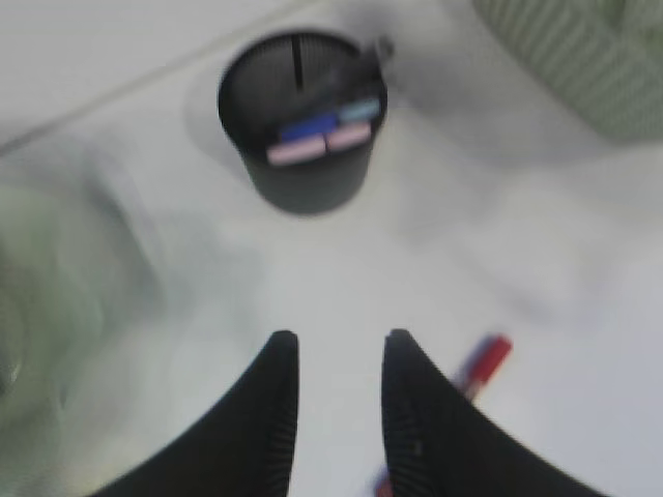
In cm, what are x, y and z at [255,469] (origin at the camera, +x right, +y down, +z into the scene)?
(-1.0, 3.1, 6.7)

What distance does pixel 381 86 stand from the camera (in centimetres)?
24.8

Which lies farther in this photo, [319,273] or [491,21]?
[491,21]

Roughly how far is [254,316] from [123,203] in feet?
0.368

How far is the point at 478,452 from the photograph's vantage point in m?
0.071

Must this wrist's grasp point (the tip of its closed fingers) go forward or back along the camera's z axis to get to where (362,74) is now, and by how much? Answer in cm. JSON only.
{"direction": "forward", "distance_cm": 12.9}

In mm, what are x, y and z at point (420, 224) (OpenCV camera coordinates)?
(58, -5, 331)

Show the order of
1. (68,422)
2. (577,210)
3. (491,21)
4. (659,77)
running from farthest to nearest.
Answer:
1. (491,21)
2. (577,210)
3. (68,422)
4. (659,77)

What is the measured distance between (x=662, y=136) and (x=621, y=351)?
0.447 feet

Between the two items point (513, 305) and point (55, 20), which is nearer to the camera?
point (513, 305)

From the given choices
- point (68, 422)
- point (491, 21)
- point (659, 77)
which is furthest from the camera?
point (491, 21)

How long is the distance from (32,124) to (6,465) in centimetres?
21.2

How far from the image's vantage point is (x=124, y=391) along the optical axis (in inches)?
12.16

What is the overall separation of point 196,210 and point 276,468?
0.867 ft

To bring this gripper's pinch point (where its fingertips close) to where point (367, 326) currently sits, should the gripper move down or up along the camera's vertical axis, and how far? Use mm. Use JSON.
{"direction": "down", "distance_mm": 28}

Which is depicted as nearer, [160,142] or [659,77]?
[659,77]

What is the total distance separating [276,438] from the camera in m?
0.084

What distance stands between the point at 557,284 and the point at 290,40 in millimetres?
219

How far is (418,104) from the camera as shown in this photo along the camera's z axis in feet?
1.145

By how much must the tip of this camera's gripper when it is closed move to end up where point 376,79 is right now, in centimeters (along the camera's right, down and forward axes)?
(2.0, -10.6, 12.9)

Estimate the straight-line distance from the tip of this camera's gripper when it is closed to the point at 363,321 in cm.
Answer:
20.0

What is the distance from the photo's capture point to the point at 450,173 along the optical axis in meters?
0.339

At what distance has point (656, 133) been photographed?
1.048ft

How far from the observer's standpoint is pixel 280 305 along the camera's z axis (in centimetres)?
32.0

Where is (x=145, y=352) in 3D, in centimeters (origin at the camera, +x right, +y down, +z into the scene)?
(-11.4, 7.4, 31.3)

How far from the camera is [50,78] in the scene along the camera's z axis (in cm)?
34.8

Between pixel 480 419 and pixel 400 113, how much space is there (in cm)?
28.9
